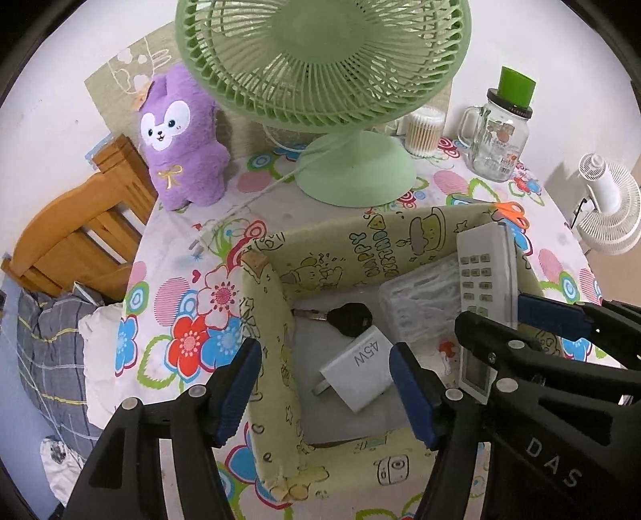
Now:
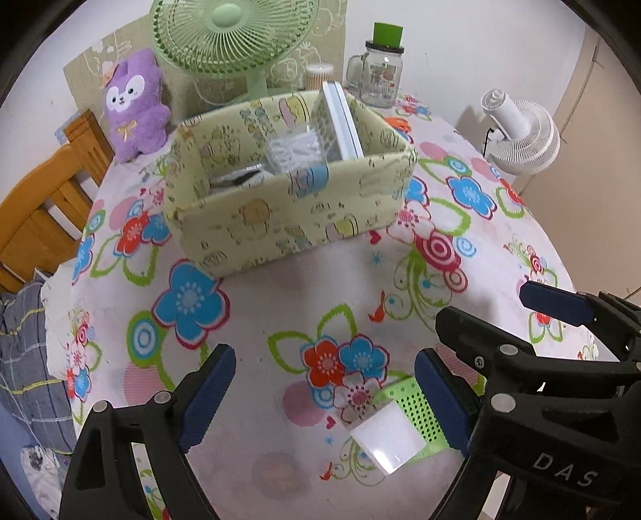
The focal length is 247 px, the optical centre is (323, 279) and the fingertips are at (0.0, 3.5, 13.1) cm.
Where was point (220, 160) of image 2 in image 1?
[310, 287]
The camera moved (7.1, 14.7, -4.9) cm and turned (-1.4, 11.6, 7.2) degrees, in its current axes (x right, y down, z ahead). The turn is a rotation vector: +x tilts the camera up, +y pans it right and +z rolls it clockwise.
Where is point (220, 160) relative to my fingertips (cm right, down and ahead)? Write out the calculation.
Same point in image 1: (310, 287)
Lens distortion: too large to triangulate
Depth by eye ≈ 24.8 cm
Right of the camera ≈ -12.2 cm
Down from the camera ≈ -14.2 cm
Offset = (right, down, depth) − fingertips = (-12.2, -14.2, 24.8) − (0.0, 3.5, 13.1) = (-12.2, -17.7, 11.7) cm
Between the fingers? no
